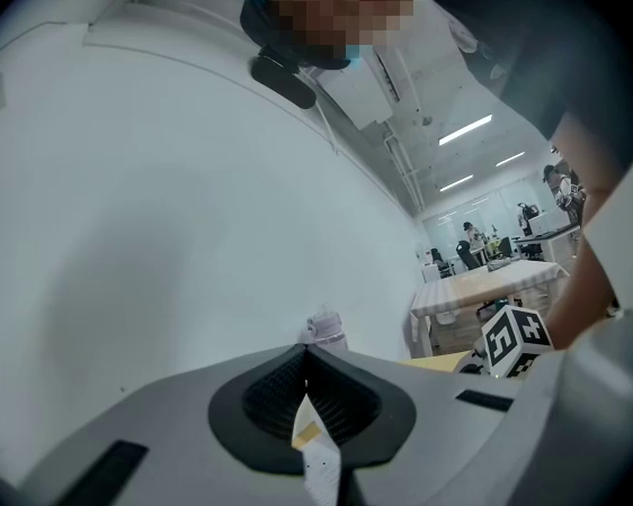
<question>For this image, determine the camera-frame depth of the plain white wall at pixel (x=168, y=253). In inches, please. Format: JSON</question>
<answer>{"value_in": 10.0}</answer>
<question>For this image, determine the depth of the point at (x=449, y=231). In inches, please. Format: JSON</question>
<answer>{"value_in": 210.5}</answer>
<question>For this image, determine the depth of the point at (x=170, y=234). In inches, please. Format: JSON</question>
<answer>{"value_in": 10.5}</answer>
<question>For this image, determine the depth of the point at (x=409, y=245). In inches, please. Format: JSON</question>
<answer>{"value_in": 100.2}</answer>
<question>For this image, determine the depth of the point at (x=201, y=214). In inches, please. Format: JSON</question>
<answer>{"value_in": 13.0}</answer>
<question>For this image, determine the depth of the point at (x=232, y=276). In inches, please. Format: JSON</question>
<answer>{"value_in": 13.5}</answer>
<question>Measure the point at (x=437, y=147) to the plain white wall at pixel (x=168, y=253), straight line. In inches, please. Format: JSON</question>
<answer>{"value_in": 187.8}</answer>
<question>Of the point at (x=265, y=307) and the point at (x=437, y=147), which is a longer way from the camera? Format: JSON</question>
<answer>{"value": "point at (x=437, y=147)"}</answer>
